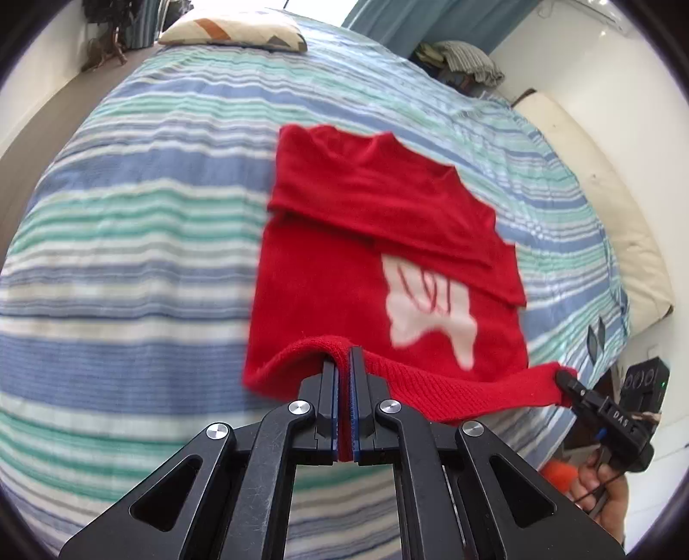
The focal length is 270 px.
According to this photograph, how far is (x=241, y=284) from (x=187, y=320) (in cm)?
5.1

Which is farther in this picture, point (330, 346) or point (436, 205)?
point (436, 205)

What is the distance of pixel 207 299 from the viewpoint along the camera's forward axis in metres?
0.178

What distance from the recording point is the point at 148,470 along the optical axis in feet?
0.336

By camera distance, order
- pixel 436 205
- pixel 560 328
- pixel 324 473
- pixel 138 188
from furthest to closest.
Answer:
pixel 560 328
pixel 436 205
pixel 138 188
pixel 324 473

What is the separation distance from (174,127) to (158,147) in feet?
0.140

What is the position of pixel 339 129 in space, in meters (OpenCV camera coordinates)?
(-0.002, -0.219, 0.328)

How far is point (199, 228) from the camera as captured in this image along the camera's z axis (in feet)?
0.652

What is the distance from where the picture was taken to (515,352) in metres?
0.279

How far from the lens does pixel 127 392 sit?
121mm

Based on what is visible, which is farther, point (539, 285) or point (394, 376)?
point (539, 285)

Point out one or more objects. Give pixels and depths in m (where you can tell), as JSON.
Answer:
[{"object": "red knit sweater", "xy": [344, 275], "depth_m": 0.231}, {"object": "pillow", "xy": [232, 30]}, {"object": "cream headboard cushion", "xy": [603, 206]}]

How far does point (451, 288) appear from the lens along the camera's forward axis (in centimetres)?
27.6

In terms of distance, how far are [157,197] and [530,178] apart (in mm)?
1253

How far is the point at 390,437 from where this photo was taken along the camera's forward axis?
0.066 metres

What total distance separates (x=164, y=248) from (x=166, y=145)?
0.449 ft

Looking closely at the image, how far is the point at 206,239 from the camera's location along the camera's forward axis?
198mm

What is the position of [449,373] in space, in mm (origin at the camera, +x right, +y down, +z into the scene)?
(102, 82, 223)
